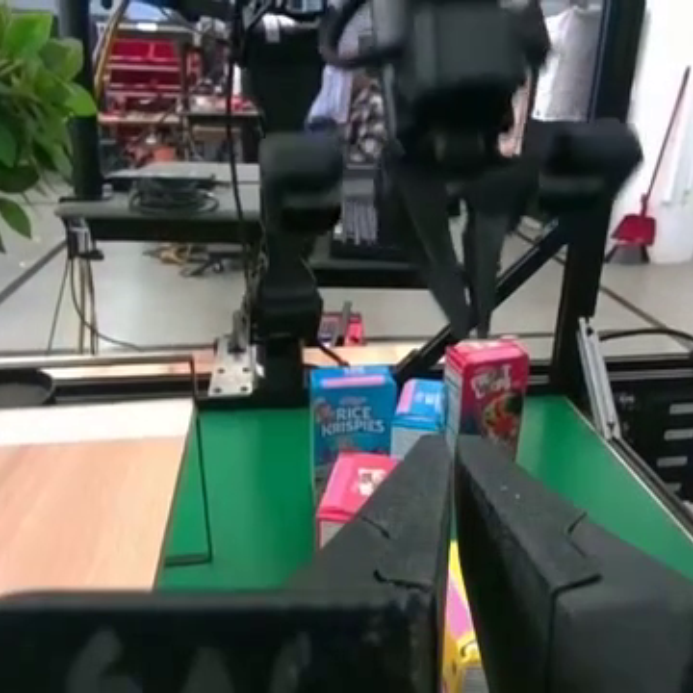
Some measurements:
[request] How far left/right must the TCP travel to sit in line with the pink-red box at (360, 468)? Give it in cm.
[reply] 3.3 cm to the left
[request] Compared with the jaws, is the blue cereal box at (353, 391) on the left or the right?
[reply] left
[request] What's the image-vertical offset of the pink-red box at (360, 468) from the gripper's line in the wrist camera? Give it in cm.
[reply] 15.8 cm down
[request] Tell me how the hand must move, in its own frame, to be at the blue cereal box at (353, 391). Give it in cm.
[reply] 4.6 cm to the left, 15.7 cm down, 39.2 cm forward
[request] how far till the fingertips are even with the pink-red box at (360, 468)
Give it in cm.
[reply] 26.7 cm
